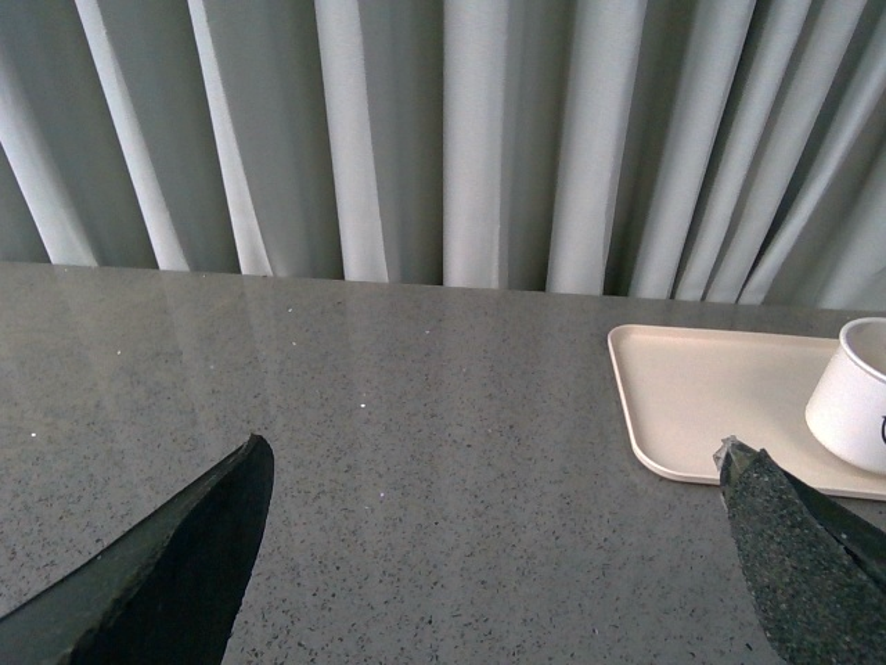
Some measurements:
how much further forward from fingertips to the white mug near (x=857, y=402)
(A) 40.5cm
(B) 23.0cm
(B) 23.0cm
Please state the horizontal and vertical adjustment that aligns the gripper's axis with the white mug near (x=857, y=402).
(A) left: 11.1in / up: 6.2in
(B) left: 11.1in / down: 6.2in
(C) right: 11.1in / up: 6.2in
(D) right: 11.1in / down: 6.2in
(D) right: 11.1in / down: 6.2in
